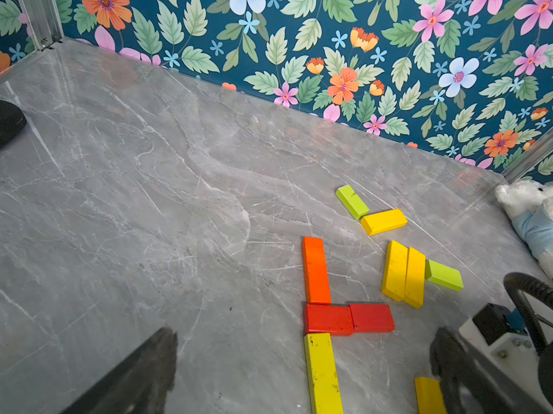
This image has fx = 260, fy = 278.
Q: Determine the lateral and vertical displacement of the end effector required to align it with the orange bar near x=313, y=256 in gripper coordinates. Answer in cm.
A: right: 0.5 cm, down: 15.4 cm
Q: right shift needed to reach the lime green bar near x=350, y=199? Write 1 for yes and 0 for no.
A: 1
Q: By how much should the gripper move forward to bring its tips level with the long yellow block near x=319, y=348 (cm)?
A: 12.6 cm
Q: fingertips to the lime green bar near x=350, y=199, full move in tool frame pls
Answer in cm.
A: right: 7.2 cm, down: 13.8 cm, forward: 35.1 cm
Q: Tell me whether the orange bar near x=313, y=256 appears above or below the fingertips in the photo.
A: above
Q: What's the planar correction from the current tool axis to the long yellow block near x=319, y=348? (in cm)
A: right: 1.0 cm, down: 19.2 cm
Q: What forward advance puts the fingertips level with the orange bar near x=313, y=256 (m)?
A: 0.225 m
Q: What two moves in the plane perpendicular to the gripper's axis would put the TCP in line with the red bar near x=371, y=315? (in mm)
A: right: 79 mm, down: 201 mm
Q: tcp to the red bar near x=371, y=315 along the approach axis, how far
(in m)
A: 0.173 m
